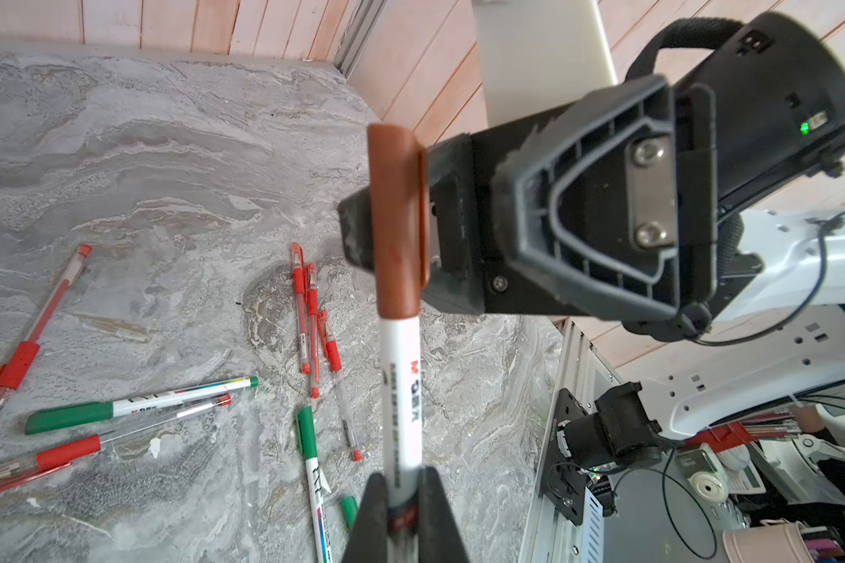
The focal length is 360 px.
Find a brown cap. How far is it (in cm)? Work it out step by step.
Pixel: (399, 189)
Edge pixels: (371, 222), (427, 219)
Apparent size = √((427 − 371)² + (222 − 219)²) = 56 px
Actual size ≈ 1.4 cm
Distance = focal length × actual size / apparent size = 360 × 1.4 / 56 = 9.0 cm
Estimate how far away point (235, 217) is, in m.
0.40
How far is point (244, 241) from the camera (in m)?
0.39
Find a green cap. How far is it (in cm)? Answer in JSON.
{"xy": [96, 411], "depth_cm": 24.0}
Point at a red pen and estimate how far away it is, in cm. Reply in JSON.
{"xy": [5, 383], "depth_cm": 22.2}
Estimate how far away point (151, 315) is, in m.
0.30
